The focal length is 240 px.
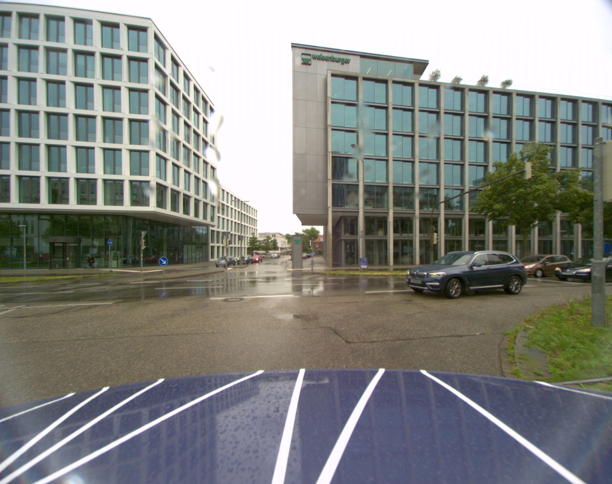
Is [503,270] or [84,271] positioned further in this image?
[84,271]

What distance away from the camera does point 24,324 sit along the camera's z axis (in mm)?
5616

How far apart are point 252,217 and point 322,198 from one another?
52765 mm

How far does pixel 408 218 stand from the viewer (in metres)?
33.7

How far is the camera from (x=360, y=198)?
3032 cm

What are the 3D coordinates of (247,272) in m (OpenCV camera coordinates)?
(-5.65, 2.91, 22.35)

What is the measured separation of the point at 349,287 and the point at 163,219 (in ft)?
99.4

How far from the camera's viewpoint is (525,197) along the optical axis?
780 inches

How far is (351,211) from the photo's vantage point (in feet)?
99.2

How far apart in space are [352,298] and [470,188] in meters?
33.3

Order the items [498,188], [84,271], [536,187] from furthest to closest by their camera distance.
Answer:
[84,271]
[498,188]
[536,187]

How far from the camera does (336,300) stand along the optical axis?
8.70 m

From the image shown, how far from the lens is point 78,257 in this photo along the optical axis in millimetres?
31294

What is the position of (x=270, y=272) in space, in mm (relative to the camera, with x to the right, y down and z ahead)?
(-3464, 2956, 22314)

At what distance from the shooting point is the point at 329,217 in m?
29.6

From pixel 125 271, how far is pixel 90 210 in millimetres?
8313

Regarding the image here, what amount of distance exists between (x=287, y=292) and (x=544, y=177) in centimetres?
2319

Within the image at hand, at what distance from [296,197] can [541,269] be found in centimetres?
2334

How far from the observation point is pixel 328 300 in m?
8.74

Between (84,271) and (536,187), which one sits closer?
(536,187)

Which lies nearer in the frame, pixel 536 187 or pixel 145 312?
pixel 145 312

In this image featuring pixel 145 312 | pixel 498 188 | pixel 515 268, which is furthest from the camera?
pixel 498 188

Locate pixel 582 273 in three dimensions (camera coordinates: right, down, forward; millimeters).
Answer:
(15202, 1766, 13142)
